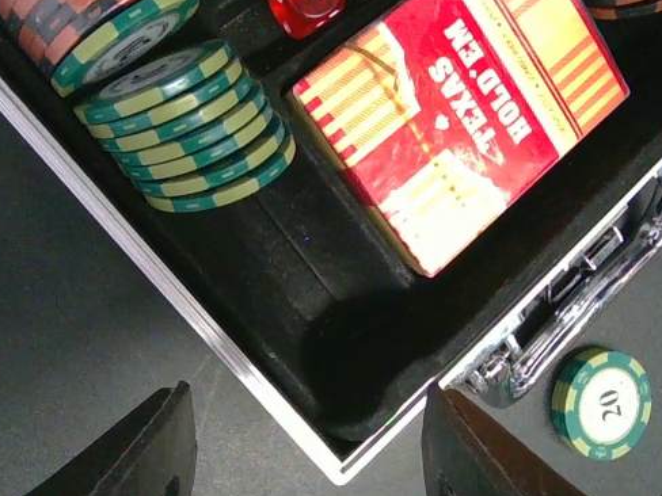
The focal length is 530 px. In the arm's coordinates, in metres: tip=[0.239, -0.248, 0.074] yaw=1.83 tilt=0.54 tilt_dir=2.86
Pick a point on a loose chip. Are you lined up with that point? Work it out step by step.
Loose chip: pixel (601, 401)
Going straight down, the gripper lands at: (268, 372)
Error right in the image ≈ 0.127 m
Error up in the image ≈ -0.025 m
Image right, in the arm's axes = (cos(yaw), sin(yaw)) = (cos(1.83), sin(1.83)) = (-0.256, 0.967)
Image up, in the arm's axes = (-sin(yaw), cos(yaw)) = (-0.967, -0.256)
Move = error right * image right + error up * image up = 0.127 * (-0.256, 0.967) + (-0.025) * (-0.967, -0.256) = (-0.008, 0.129) m
New position = tip + move = (0.239, -0.248) + (-0.008, 0.129) = (0.231, -0.119) m
Length of the move = sqrt((-0.008)^2 + 0.129^2) = 0.129 m
Lined up (within 0.02 m)? 0.129 >= 0.02, so no
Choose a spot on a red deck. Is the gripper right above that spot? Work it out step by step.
Red deck: pixel (460, 81)
Going straight down, the gripper lands at: (268, 372)
Error right in the image ≈ 0.054 m
Error up in the image ≈ 0.077 m
Image right, in the arm's axes = (cos(yaw), sin(yaw)) = (cos(1.83), sin(1.83)) = (-0.256, 0.967)
Image up, in the arm's axes = (-sin(yaw), cos(yaw)) = (-0.967, -0.256)
Move = error right * image right + error up * image up = 0.054 * (-0.256, 0.967) + 0.077 * (-0.967, -0.256) = (-0.088, 0.033) m
New position = tip + move = (0.239, -0.248) + (-0.088, 0.033) = (0.151, -0.215) m
Length of the move = sqrt((-0.088)^2 + 0.033^2) = 0.094 m
Lined up (within 0.02 m)? 0.094 >= 0.02, so no
